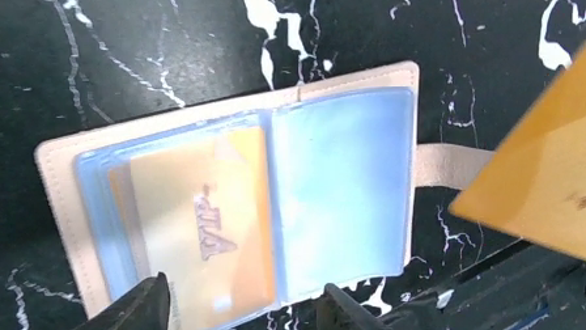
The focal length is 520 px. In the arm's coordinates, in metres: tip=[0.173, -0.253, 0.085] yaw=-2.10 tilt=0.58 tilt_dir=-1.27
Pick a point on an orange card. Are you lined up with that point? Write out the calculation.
Orange card: pixel (584, 157)
Going straight down, the gripper lands at: (181, 213)
Error right in the picture ~ 0.066 m
Error up in the picture ~ 0.046 m
Picture right, in the arm's axes = (cos(yaw), sin(yaw)) = (cos(-2.10), sin(-2.10)) = (-0.505, -0.863)
Picture up, in the arm's axes = (-sin(yaw), cos(yaw)) = (0.863, -0.505)
Move = error right * picture right + error up * picture up = 0.066 * (-0.505, -0.863) + 0.046 * (0.863, -0.505) = (0.006, -0.080) m
Goal = tip + move = (0.173, -0.253) + (0.006, -0.080) = (0.179, -0.333) m
Distance to move = sqrt(0.006**2 + (-0.080)**2) = 0.080 m
Lined up (within 0.02 m)? 0.080 >= 0.02, so no
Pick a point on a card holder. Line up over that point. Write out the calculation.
Card holder: pixel (342, 177)
Going straight down, the gripper lands at: (181, 213)
Error right in the picture ~ 0.073 m
Error up in the picture ~ 0.004 m
Picture right, in the arm's axes = (cos(yaw), sin(yaw)) = (cos(-2.10), sin(-2.10)) = (-0.505, -0.863)
Picture up, in the arm's axes = (-sin(yaw), cos(yaw)) = (0.863, -0.505)
Move = error right * picture right + error up * picture up = 0.073 * (-0.505, -0.863) + 0.004 * (0.863, -0.505) = (-0.033, -0.065) m
Goal = tip + move = (0.173, -0.253) + (-0.033, -0.065) = (0.140, -0.318) m
Distance to move = sqrt((-0.033)**2 + (-0.065)**2) = 0.073 m
Lined up before moving (within 0.02 m)? 0.073 >= 0.02, so no
